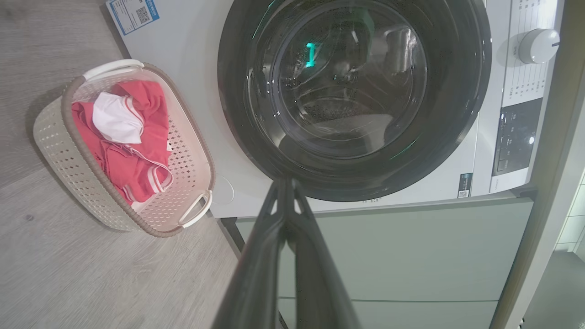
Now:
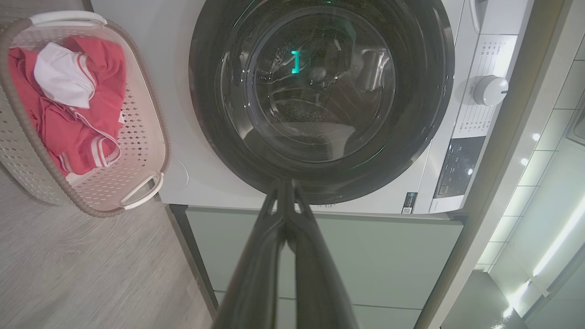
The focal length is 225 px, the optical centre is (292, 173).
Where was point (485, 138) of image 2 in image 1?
[542, 99]
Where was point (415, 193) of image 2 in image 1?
[470, 174]
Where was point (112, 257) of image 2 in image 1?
[178, 272]
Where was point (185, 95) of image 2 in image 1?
[220, 116]
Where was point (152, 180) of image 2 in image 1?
[203, 198]
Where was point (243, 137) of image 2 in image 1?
[277, 145]
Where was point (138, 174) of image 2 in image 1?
[190, 195]
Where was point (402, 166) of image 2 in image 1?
[449, 147]
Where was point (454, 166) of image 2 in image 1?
[510, 137]
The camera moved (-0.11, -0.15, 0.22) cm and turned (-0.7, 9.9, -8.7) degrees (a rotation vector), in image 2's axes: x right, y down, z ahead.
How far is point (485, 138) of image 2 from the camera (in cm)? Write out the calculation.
Match in image 1: (542, 99)
Lens distortion: too large to triangulate
Depth ≈ 48.3 cm
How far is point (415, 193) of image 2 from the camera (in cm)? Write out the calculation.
Match in image 1: (470, 174)
Lens distortion: small
Corrected for the turn = (470, 174) rotated by (0.7, -9.9, 8.7) degrees = (412, 193)
Shift in x = 412 - 415 = -3 px, too small to triangulate
Depth ≈ 54.8 cm
